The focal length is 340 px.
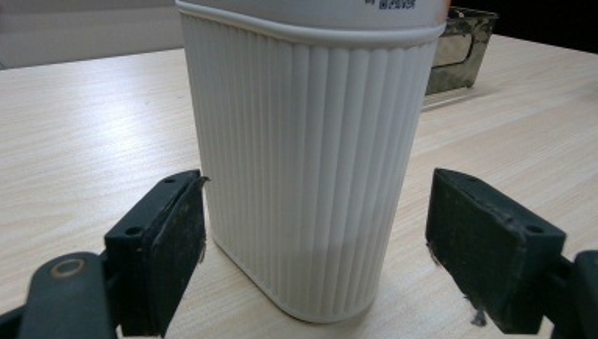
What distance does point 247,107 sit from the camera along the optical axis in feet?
0.369

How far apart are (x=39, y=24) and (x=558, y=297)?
1727 mm

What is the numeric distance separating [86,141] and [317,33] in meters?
0.259

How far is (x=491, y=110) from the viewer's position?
34.9 cm

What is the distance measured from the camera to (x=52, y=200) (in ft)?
0.679

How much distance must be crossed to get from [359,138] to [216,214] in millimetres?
93

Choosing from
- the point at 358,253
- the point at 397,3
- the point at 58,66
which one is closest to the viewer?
the point at 397,3

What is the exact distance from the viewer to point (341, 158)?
0.106m

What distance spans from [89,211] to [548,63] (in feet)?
2.022

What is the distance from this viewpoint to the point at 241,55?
0.347 feet

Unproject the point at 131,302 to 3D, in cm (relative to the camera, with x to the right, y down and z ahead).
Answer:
(-3.4, 2.7, 6.8)

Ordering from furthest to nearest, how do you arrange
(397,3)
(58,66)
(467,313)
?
(58,66)
(467,313)
(397,3)

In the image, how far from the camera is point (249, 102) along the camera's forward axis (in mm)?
111

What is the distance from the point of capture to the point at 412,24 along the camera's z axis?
8.7cm

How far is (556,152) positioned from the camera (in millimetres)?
279

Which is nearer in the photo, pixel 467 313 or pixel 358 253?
pixel 358 253

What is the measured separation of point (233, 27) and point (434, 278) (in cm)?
14.6

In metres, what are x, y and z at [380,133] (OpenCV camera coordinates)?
(0.025, -0.011, 0.105)

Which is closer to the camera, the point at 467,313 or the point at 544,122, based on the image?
the point at 467,313

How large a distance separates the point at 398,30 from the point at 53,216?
212 millimetres

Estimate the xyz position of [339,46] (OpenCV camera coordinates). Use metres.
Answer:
(0.010, -0.032, 0.087)

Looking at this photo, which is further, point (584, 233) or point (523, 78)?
point (523, 78)

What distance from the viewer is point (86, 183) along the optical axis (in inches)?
8.84
